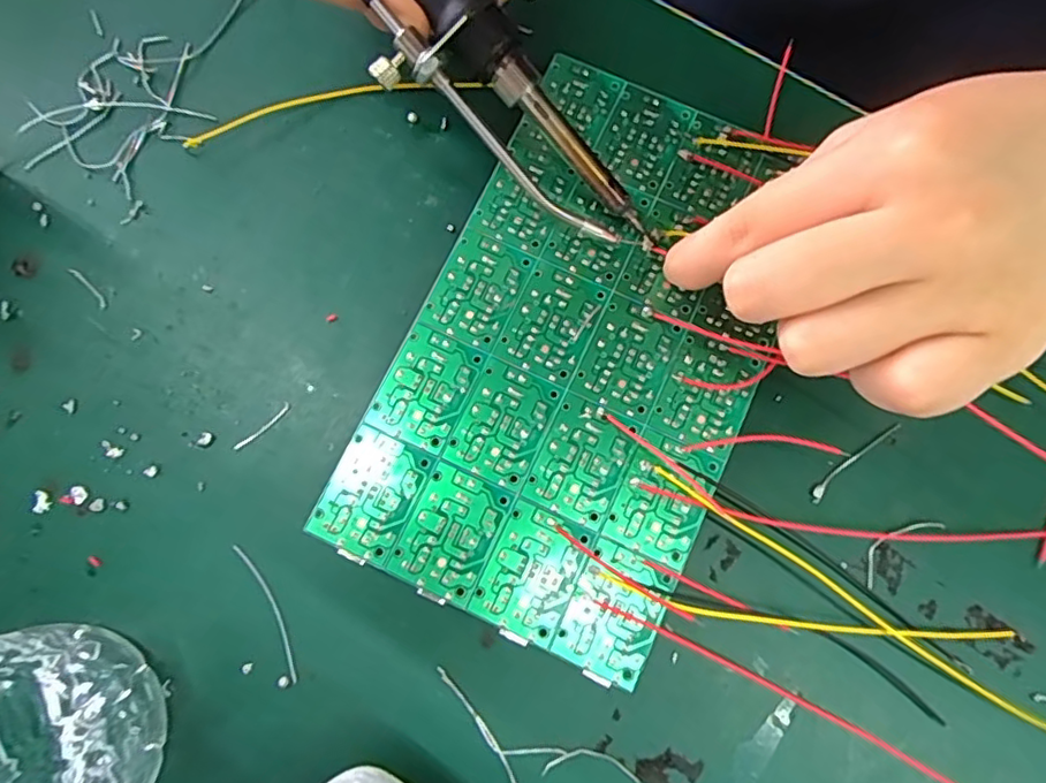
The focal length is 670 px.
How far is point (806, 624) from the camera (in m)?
0.189
